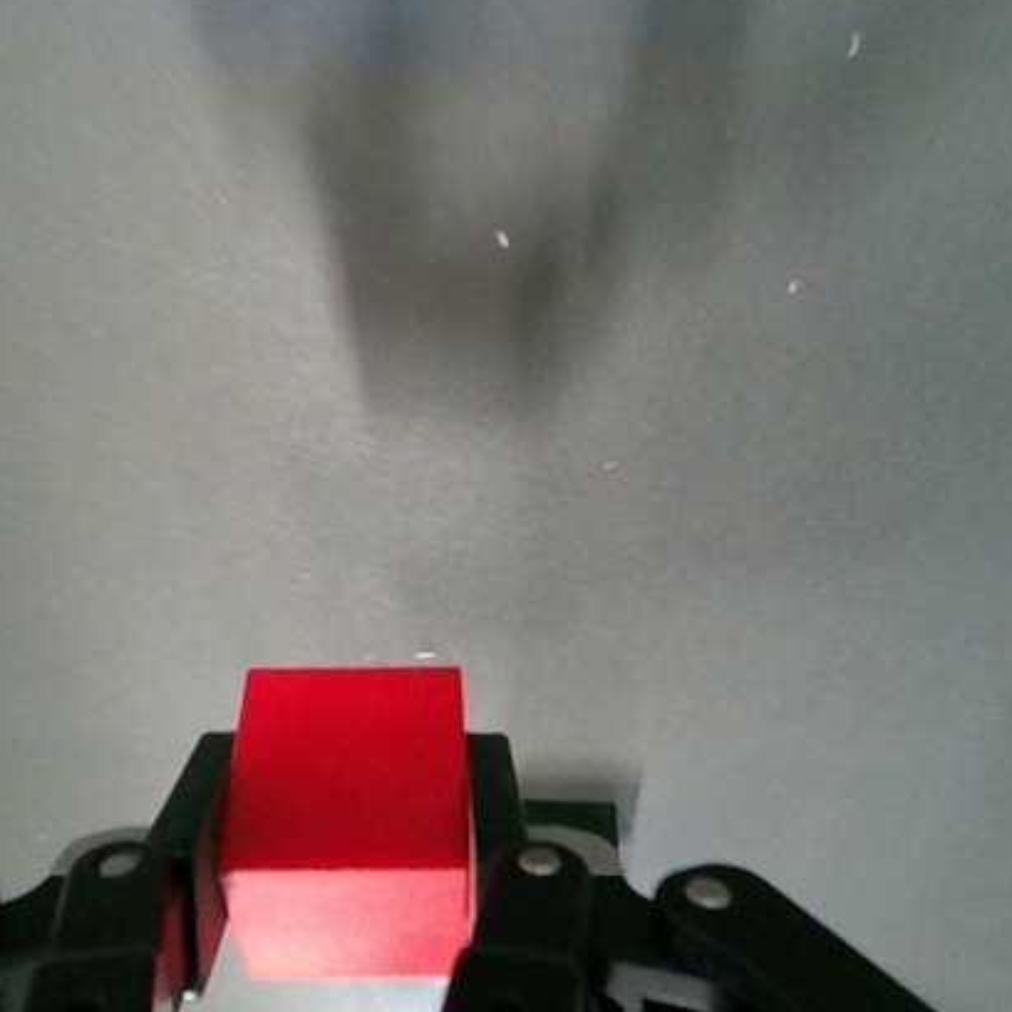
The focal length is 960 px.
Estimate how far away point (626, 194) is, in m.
0.165
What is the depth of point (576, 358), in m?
0.188
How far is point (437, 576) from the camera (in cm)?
23.2
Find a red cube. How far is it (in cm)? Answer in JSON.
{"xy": [348, 807], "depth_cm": 13.0}
